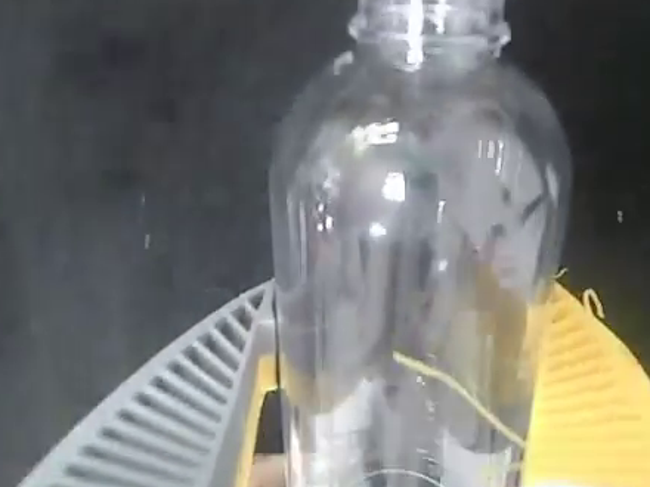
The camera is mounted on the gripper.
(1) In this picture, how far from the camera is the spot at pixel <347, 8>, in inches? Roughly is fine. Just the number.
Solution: 5
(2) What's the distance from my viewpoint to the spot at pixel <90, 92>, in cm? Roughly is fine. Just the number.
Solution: 13
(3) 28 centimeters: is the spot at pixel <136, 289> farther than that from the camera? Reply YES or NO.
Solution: NO
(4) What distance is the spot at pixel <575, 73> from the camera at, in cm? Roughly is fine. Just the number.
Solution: 12
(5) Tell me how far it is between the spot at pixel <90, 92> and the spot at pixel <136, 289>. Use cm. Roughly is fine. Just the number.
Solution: 5
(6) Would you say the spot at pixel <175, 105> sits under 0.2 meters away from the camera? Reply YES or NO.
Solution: YES
